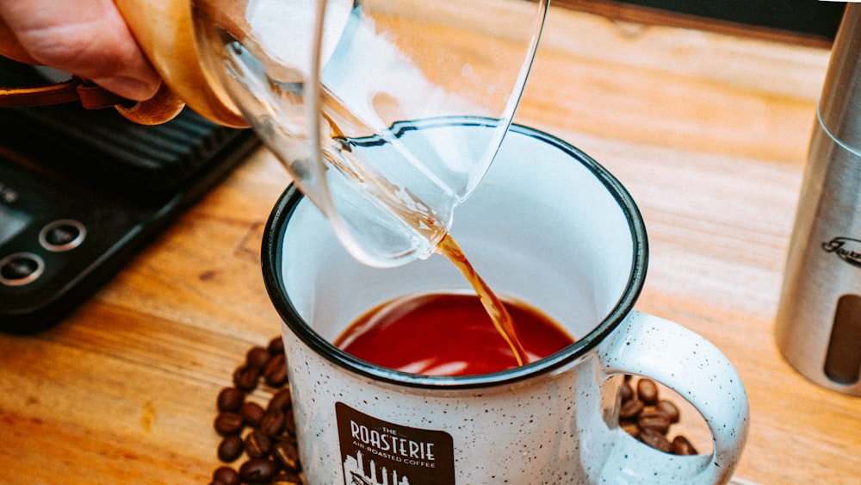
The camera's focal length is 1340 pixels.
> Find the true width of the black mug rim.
0.091 m
